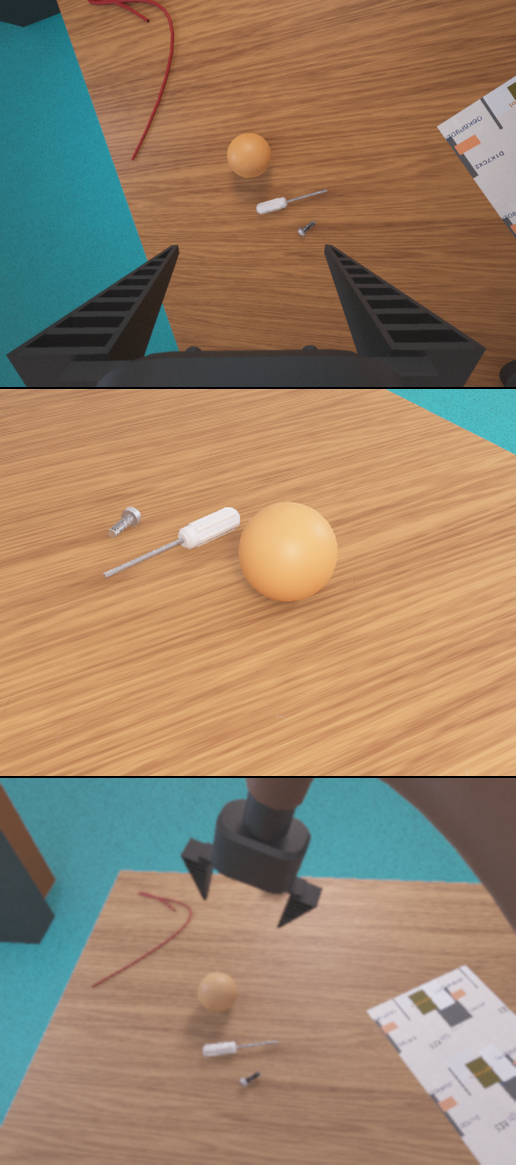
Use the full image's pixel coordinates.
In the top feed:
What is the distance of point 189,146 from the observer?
41.9 cm

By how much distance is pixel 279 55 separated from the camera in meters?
0.34

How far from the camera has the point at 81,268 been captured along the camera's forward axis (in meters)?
1.74

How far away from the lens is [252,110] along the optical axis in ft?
1.22

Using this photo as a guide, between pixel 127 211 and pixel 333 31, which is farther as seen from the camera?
pixel 127 211

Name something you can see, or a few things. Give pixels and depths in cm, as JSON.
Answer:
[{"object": "bolt", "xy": [308, 227], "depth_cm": 40.2}, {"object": "ball", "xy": [249, 155], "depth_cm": 32.9}, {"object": "screwdriver", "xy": [281, 203], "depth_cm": 39.3}]

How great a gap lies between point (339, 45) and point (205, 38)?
0.19m

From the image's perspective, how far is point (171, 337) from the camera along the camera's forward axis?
1753 millimetres

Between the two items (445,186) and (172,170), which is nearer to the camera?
(445,186)

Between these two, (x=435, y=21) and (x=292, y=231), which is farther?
(x=292, y=231)

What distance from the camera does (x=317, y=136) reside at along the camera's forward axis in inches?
14.16

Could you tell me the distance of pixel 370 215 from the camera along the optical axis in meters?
0.38

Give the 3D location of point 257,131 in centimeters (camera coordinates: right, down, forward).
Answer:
(-0.1, -9.8, 38.0)

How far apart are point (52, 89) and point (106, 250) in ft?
3.29

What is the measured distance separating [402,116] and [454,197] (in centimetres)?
13.9

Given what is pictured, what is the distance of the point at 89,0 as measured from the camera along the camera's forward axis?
37.2 cm

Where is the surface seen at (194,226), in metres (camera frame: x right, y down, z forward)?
(-0.128, 0.065, 0.477)

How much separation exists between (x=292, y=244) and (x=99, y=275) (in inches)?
71.67
